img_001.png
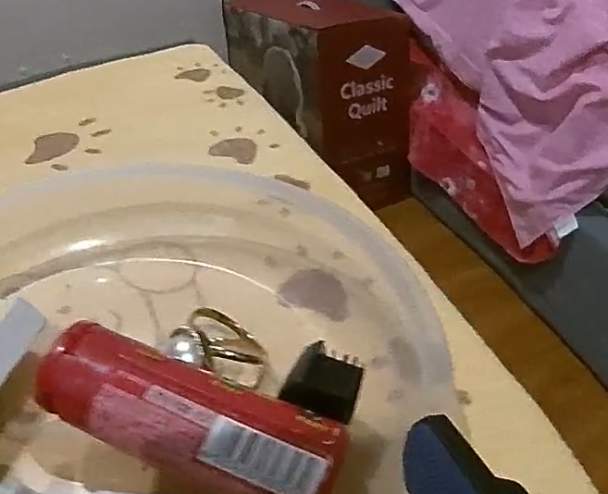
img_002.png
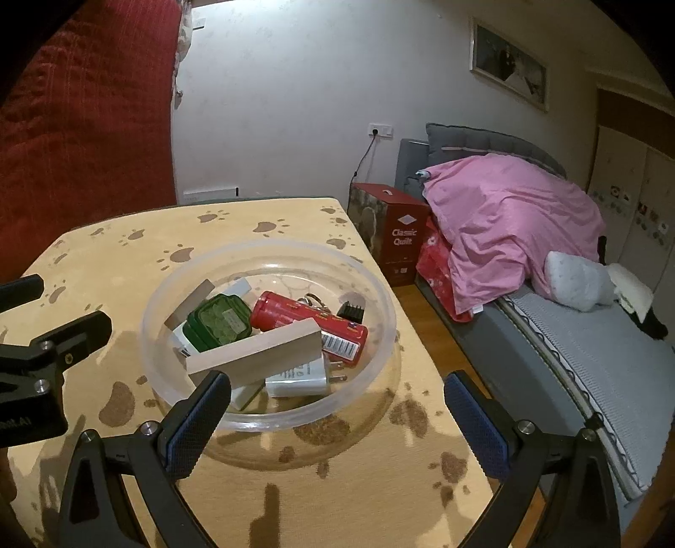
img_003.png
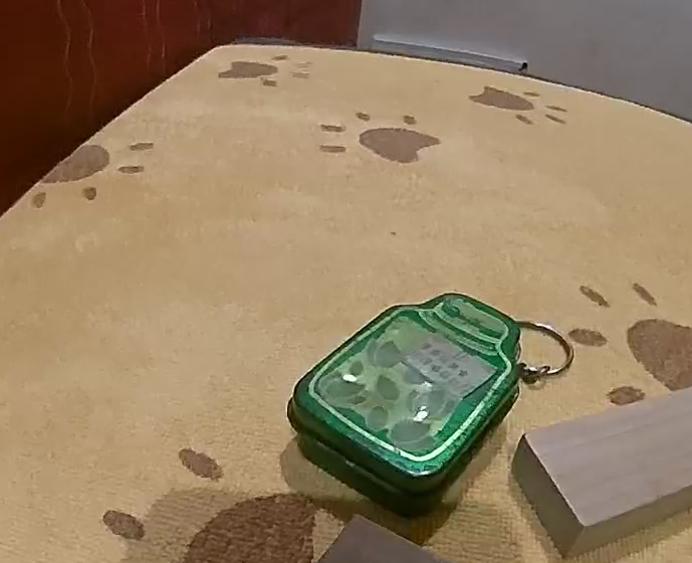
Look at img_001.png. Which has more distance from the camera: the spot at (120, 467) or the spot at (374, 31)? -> Seen from the camera, of the spot at (374, 31) and the spot at (120, 467) the further one is the spot at (374, 31).
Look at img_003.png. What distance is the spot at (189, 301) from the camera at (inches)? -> The camera's distance to the spot at (189, 301) comes out to 7.8 inches.
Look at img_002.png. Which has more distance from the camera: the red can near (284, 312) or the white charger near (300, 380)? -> Of the white charger near (300, 380) and the red can near (284, 312), the more remote from the camera is the red can.
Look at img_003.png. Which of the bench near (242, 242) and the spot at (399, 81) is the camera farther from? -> From the camera's viewpoint, the farther of the bench near (242, 242) and the spot at (399, 81) is the spot at (399, 81).
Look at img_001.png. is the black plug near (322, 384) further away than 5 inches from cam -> Yep.
